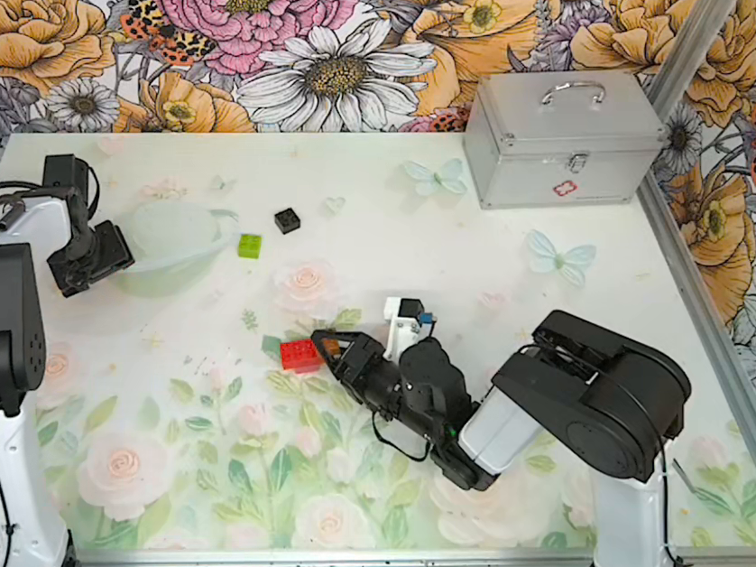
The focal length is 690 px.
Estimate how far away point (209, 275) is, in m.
1.059
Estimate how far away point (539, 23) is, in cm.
109.2
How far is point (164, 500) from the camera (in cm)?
84.9
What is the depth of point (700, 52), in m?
1.095
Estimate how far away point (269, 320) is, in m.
1.008
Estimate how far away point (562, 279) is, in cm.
105.6
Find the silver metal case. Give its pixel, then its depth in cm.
(560, 139), 106.3 cm
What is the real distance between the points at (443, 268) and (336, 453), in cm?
33.7
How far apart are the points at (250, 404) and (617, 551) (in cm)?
46.4
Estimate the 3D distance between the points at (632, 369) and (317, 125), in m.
0.807
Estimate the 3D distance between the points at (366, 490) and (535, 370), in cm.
37.7
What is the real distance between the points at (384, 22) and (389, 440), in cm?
63.1
